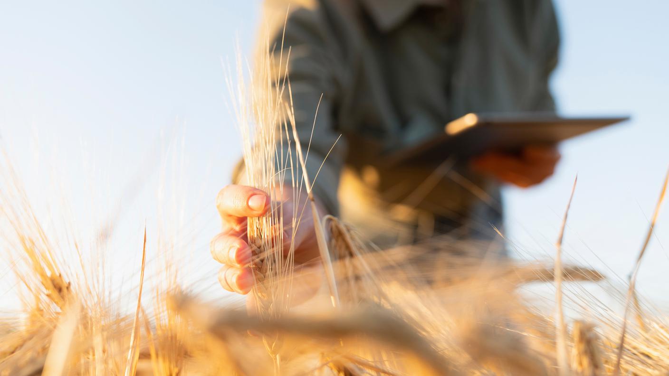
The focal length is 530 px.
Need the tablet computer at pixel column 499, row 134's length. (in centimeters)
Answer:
23.0
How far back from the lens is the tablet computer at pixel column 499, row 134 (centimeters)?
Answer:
50.7
